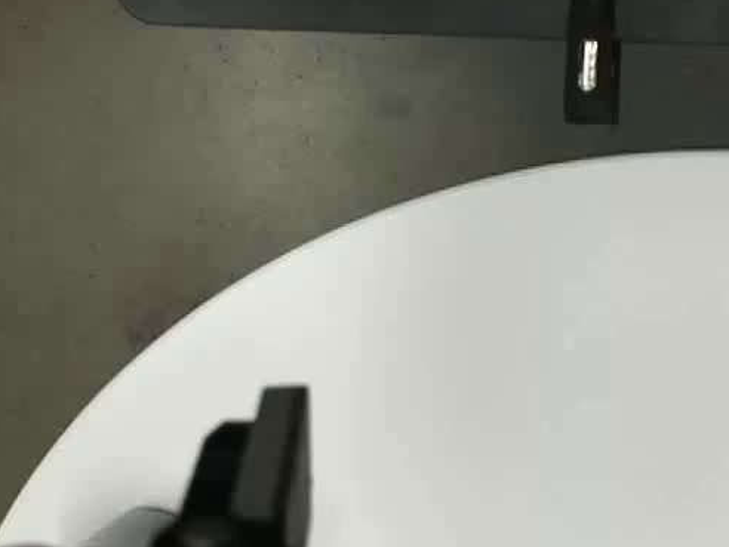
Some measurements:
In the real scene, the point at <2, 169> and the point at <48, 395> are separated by 0.31 m, point to point.
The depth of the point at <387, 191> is 1.34 m.
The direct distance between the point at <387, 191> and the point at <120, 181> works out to 0.35 m.
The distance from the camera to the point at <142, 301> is 1.44 m.
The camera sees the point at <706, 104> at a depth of 1.19 m.
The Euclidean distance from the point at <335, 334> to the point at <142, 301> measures 0.92 m.
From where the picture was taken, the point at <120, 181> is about 1.42 m away.
